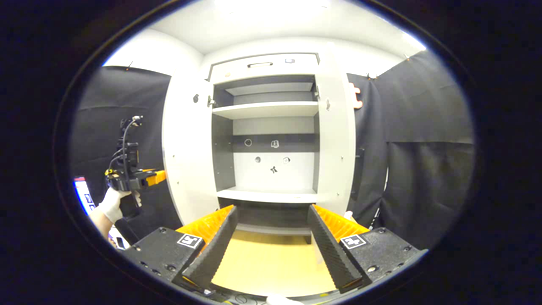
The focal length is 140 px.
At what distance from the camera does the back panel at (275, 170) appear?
About 362 mm.
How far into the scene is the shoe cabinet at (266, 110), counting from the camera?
About 254 mm.
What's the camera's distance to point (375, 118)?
About 377 mm.
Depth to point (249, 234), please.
About 310 mm.
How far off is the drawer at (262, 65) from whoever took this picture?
About 204 mm.
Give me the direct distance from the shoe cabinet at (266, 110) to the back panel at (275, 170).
About 182 mm.
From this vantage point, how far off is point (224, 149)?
About 322 mm.
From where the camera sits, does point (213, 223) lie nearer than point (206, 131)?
Yes.
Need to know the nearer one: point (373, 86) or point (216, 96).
Point (216, 96).
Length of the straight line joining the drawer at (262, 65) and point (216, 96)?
About 126 mm.
